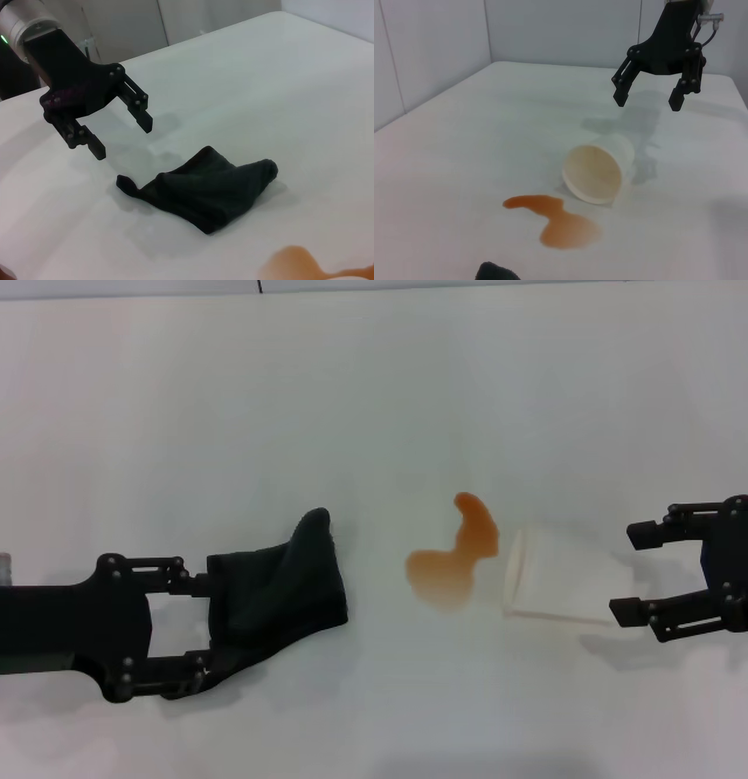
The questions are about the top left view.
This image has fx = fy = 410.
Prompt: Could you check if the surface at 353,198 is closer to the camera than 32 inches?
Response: yep

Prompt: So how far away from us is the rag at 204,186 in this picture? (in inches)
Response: 16.2 inches

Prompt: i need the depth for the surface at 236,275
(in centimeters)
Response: 34.7 centimeters

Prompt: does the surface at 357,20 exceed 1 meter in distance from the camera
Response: nope

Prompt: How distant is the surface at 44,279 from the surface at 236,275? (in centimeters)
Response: 17.5 centimeters

